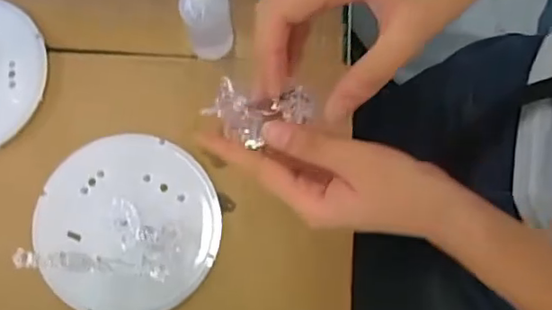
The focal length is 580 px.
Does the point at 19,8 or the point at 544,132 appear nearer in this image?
the point at 19,8

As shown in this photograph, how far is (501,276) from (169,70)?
275mm

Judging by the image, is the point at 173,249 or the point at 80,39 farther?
the point at 80,39

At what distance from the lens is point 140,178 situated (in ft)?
1.390

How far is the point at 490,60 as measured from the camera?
1.825 ft

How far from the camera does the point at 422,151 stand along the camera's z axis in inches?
20.84

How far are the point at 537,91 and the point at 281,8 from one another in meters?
0.307

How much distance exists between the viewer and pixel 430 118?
1.748 feet

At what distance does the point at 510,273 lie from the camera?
0.333 m

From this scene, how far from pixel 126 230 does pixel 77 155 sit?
0.072 metres

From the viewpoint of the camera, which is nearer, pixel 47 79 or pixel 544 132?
pixel 47 79

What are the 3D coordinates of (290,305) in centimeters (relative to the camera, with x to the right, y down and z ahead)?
(1.0, 10.5, 40.7)

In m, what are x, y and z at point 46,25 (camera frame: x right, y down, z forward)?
(-0.179, -0.101, 0.452)

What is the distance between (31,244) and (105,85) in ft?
0.422

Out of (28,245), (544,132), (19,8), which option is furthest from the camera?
(544,132)

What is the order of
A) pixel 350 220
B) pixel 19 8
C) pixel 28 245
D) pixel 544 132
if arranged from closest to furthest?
pixel 350 220, pixel 28 245, pixel 19 8, pixel 544 132

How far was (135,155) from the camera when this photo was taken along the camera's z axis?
42.7 cm

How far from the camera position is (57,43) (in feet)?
1.480

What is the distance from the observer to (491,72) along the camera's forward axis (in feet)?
1.796

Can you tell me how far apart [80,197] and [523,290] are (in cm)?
29.9

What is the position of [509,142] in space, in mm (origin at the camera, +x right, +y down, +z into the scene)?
(206, -11, 519)

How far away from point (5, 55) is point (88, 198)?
12.9cm

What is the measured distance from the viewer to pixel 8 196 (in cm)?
41.9
